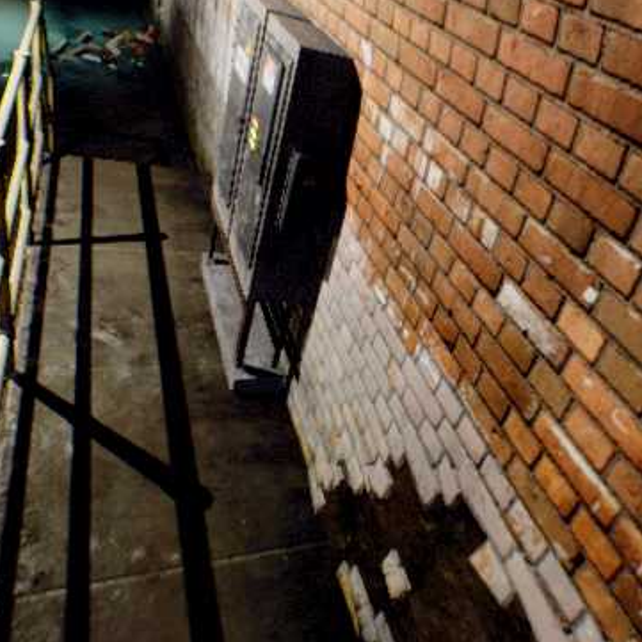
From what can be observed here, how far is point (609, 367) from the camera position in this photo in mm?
1176

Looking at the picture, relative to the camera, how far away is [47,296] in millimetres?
3711

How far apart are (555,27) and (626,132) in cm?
32

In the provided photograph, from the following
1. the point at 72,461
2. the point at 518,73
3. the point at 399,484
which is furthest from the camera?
the point at 72,461

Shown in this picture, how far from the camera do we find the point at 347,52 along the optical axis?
8.09 feet

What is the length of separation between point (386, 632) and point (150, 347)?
2.12 metres

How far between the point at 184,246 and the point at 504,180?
11.2 feet

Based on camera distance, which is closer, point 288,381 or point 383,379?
point 383,379

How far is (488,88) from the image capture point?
149 centimetres

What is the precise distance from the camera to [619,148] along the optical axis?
1.08m

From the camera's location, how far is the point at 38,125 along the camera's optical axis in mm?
4785

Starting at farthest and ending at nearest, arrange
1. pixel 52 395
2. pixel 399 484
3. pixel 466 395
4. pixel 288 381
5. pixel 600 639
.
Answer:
pixel 288 381
pixel 52 395
pixel 399 484
pixel 466 395
pixel 600 639

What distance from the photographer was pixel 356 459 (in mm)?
2469

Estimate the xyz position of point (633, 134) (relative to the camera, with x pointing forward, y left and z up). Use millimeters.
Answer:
(1035, -613, 366)

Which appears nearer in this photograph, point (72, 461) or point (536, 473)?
point (536, 473)

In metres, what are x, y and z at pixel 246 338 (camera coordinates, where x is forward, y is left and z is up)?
(3.26, 0.40, -0.09)

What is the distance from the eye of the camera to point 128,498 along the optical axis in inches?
107

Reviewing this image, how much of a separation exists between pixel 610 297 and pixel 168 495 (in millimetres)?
2264

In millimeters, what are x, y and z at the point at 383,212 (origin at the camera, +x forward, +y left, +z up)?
(2219, -255, 431)

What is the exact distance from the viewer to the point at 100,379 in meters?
3.26

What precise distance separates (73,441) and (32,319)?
97cm

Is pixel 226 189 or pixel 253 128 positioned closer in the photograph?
pixel 253 128

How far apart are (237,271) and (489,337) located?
195 centimetres
